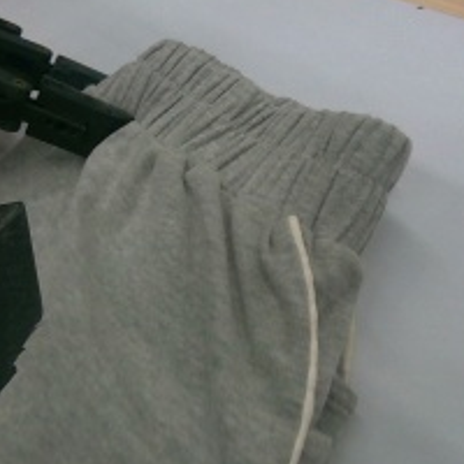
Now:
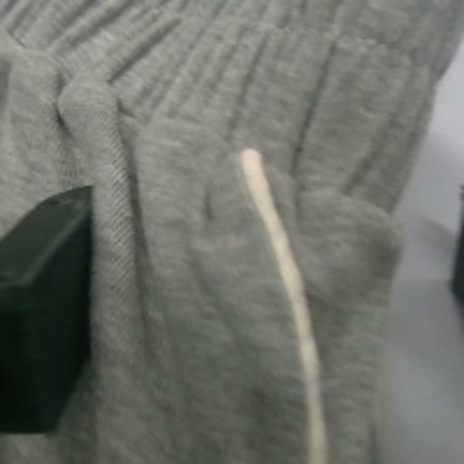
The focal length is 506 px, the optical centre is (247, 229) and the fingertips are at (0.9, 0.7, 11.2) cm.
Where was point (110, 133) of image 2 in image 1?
[215, 196]
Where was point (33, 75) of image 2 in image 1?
[170, 161]
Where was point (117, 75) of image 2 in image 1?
[220, 167]
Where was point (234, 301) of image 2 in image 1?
[281, 282]
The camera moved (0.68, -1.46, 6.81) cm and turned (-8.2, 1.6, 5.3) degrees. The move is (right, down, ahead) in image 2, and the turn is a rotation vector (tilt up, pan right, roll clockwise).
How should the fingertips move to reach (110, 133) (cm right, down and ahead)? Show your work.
Same point in image 1: (215, 196)
Lens distortion: small
Without the rotation = (215, 196) rotated by (8.2, -1.6, -5.3) degrees = (194, 126)
Disparity in x = 194 - 110 = 84 px
Pixels from centre = 194 - 247 = -53 px
Depth = (focal length * move right - pixels from centre * move ahead) / disparity = (506 * 0.68 - (-53) * 6.81) / 84 = (344.08 - (-360.93)) / 84 = 705.01 / 84 = 8.4 cm
Right of the camera = (x - centre x) * depth / focal length = (110 - 247) * 8.4 / 506 = -2.3 cm
Down from the camera = (y - centre y) * depth / focal length = (133 - 229) * 8.4 / 506 = -1.6 cm
Offset = (right, down, depth) - fingertips = (-2.3, -1.6, 8.4) - (0.9, 0.7, 11.2) = (-3.2, -2.3, -2.8) cm
Would closing now pinch that exact spot? no
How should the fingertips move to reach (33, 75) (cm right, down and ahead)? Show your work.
Same point in image 1: (170, 161)
Lens distortion: small
Without the rotation = (170, 161) rotated by (8.2, -1.6, -5.3) degrees = (143, 93)
Disparity in x = 143 - 33 = 110 px
Pixels from centre = 143 - 247 = -104 px
Depth = (focal length * move right - pixels from centre * move ahead) / disparity = (506 * 0.68 - (-104) * 6.81) / 110 = (344.08 - (-708.24)) / 110 = 1052.32 / 110 = 9.6 cm
Right of the camera = (x - centre x) * depth / focal length = (33 - 247) * 9.6 / 506 = -4.1 cm
Down from the camera = (y - centre y) * depth / focal length = (75 - 229) * 9.6 / 506 = -2.9 cm
Offset = (right, down, depth) - fingertips = (-4.1, -2.9, 9.6) - (0.9, 0.7, 11.2) = (-5.0, -3.6, -1.6) cm
Would closing now pinch that exact spot? no
